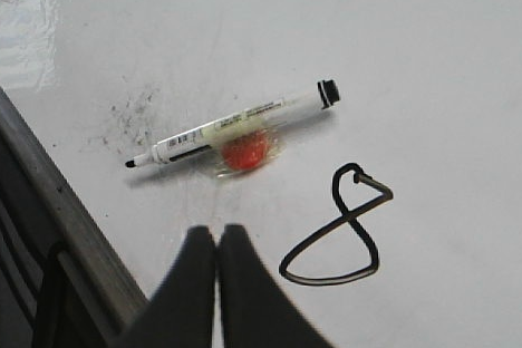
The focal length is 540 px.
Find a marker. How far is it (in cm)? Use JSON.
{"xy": [300, 105], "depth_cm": 30.9}
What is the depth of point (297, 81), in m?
0.336
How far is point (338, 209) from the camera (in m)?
0.282
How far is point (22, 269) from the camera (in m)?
0.564
